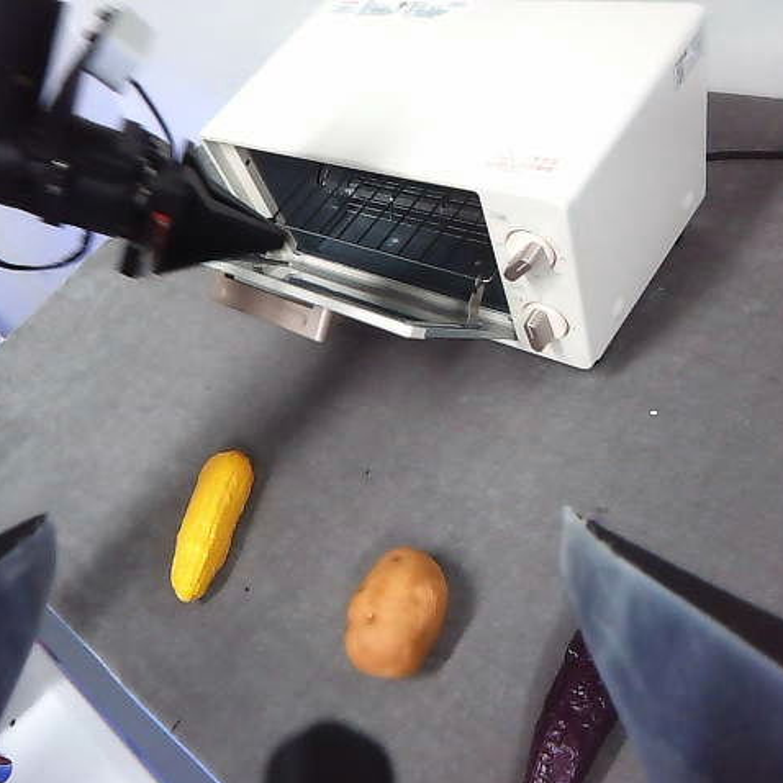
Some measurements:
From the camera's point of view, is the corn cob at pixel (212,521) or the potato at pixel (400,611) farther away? corn cob
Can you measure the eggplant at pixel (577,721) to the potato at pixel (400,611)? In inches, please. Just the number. 4.8
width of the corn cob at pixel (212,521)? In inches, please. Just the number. 1.8
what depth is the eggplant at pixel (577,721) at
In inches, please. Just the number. 17.3
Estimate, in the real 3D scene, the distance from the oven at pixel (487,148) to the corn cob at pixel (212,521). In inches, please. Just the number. 14.0
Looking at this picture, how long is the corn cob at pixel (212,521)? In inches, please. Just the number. 5.2
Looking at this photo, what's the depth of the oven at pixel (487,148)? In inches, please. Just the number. 19.4
